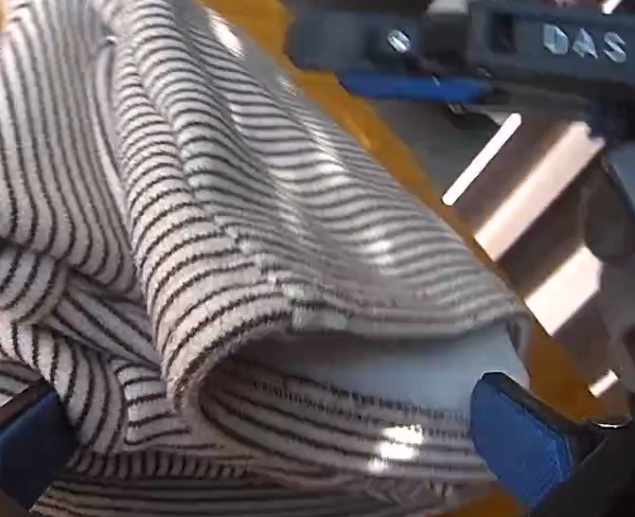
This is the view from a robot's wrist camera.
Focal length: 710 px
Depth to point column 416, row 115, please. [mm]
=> 1734 mm
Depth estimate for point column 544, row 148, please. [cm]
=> 90.9 cm
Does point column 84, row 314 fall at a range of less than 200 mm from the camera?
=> Yes
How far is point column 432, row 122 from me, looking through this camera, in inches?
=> 68.5 in
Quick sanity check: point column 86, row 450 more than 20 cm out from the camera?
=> No
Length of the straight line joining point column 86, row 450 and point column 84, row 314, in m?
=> 0.027 m
